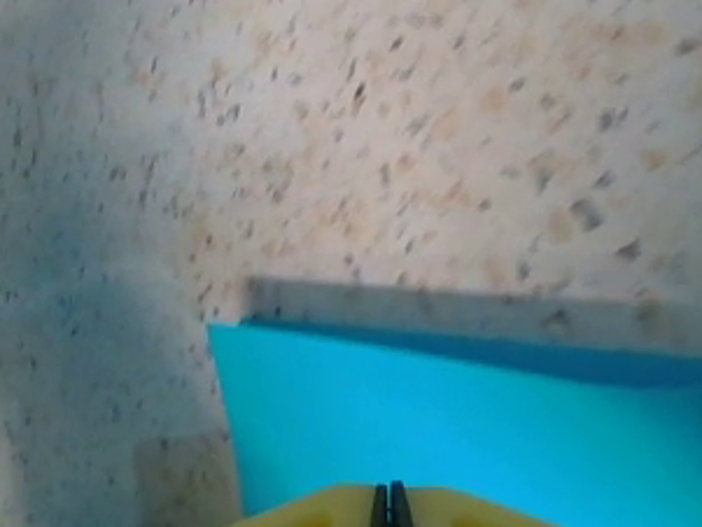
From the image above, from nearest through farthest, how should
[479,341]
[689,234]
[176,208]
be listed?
[689,234] → [479,341] → [176,208]

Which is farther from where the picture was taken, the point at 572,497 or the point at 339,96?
the point at 339,96

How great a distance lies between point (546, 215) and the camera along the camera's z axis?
0.126 m

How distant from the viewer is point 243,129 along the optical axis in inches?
6.56

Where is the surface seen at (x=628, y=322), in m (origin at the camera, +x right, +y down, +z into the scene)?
(0.036, 0.008, 0.119)

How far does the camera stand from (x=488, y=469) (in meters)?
0.135

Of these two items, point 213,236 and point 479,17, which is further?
point 213,236

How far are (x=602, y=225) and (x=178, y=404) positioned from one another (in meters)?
0.100

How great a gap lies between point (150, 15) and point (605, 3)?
0.101 meters

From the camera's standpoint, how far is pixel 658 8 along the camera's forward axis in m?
0.112

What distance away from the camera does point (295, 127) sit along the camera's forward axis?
15.8 centimetres

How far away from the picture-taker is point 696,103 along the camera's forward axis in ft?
0.361

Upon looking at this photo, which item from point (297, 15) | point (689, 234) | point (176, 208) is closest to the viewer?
point (689, 234)

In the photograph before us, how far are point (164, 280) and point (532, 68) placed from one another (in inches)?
3.66

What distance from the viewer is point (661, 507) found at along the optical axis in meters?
0.117

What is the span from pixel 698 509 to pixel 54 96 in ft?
0.536

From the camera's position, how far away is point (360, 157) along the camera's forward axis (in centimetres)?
14.8

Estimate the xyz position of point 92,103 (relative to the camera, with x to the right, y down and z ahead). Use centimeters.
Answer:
(-5.7, -3.5, 20.1)

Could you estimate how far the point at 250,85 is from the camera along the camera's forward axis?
16.5 centimetres

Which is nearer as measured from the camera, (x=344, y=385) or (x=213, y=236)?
(x=344, y=385)

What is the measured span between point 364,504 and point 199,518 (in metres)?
0.107

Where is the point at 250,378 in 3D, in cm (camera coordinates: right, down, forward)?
(-1.8, 2.0, 16.7)

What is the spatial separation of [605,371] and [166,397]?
9.8cm
